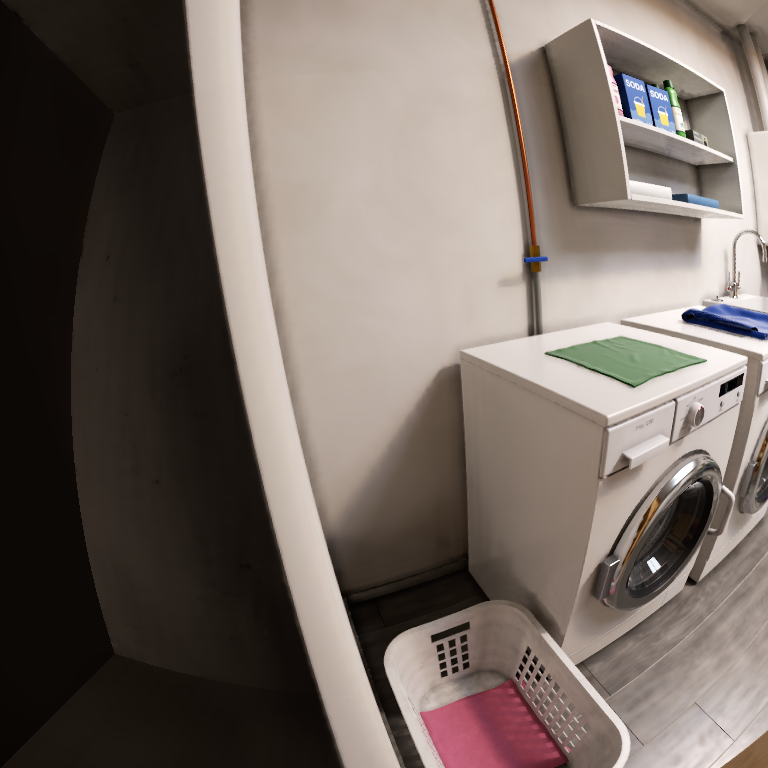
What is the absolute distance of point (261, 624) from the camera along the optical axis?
391 millimetres

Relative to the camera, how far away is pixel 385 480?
118.1cm

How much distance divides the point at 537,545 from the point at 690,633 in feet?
2.395

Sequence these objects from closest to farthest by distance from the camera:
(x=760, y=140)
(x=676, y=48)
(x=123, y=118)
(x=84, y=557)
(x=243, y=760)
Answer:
(x=84, y=557) < (x=243, y=760) < (x=123, y=118) < (x=676, y=48) < (x=760, y=140)

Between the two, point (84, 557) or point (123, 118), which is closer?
point (84, 557)

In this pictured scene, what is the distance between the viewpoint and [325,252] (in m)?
0.955

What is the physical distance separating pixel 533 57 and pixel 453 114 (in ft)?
1.414

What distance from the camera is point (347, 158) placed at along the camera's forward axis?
2.955 feet

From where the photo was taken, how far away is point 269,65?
30.21 inches

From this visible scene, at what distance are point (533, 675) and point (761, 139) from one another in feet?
9.331

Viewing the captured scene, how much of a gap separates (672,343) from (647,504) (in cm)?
49.6

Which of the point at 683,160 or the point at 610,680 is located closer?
the point at 610,680

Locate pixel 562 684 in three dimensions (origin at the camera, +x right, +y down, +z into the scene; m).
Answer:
(0.412, 0.694, 0.672)

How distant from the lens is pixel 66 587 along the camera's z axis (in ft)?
0.326

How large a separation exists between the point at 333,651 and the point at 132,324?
0.902ft

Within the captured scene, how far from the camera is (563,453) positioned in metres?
0.710

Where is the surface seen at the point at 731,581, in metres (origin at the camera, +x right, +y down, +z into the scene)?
(1.263, 0.718, 0.927)

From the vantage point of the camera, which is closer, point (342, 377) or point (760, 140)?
point (342, 377)

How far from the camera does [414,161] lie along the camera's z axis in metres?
0.948

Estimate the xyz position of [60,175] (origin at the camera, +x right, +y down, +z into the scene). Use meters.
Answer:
(-0.163, -0.105, 0.134)

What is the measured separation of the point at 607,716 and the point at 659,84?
211.3 centimetres

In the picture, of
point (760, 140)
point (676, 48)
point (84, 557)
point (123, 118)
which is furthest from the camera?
point (760, 140)

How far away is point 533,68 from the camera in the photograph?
0.948m
